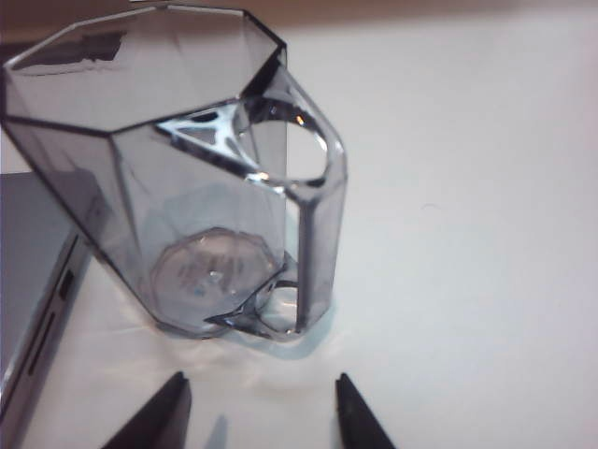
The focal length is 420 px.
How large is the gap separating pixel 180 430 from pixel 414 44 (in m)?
0.334

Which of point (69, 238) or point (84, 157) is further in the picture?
point (69, 238)

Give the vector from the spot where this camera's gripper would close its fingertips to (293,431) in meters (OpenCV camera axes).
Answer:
(0.005, 0.034, 0.051)

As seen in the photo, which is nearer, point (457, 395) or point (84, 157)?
point (84, 157)

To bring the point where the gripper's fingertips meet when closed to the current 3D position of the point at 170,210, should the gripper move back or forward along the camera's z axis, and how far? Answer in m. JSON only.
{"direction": "forward", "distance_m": 0.028}

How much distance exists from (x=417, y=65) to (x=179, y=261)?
0.869 feet

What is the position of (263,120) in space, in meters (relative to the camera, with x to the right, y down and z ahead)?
(-0.010, -0.026, 0.109)

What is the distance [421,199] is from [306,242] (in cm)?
13.2

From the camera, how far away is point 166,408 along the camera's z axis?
0.089 m

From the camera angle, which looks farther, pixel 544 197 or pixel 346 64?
pixel 346 64

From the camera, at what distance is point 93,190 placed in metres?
0.115

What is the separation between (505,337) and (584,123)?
6.91 inches

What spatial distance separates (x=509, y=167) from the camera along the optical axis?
0.240 m

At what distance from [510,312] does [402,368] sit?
0.175ft

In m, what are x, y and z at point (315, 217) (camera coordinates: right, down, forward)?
(0.003, -0.001, 0.103)

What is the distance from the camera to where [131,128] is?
0.100 meters

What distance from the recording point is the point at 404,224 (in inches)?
8.37

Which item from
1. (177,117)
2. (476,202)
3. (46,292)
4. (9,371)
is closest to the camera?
(177,117)

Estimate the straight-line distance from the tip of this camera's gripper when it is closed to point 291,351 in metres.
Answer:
0.073

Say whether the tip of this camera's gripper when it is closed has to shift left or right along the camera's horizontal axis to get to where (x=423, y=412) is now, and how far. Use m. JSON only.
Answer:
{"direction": "right", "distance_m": 0.051}

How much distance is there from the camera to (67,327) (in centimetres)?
17.8

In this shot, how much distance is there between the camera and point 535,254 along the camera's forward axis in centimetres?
19.6

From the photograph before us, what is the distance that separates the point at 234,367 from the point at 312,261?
0.071 meters

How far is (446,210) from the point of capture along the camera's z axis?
0.719 ft

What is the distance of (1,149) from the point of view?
272mm

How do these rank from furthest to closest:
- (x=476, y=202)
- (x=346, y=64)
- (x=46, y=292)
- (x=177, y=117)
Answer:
(x=346, y=64), (x=476, y=202), (x=46, y=292), (x=177, y=117)

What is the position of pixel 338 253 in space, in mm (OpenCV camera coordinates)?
(16, 14, 201)
